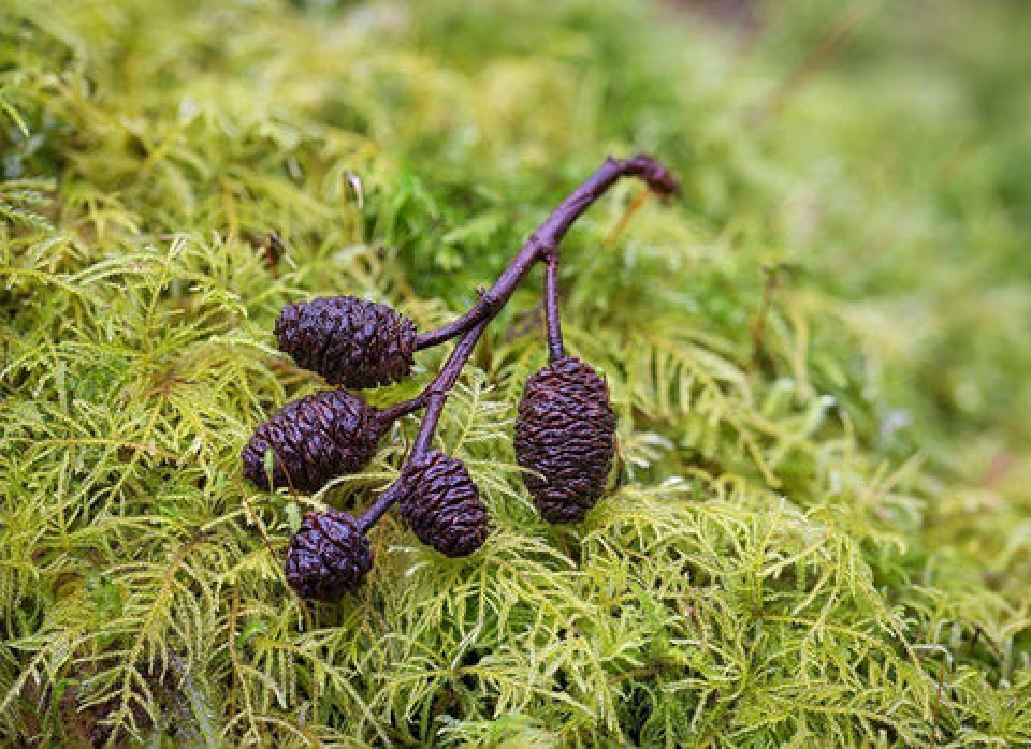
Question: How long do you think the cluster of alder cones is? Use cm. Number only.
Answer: 6.0

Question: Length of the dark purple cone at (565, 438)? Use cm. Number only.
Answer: 1.9

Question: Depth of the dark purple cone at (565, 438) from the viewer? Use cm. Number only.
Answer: 12.1

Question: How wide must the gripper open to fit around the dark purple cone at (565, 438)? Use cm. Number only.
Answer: 1.1

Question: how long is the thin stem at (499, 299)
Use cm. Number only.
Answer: 5.9

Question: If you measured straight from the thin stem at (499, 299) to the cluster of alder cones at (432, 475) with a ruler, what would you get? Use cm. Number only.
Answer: 2.6

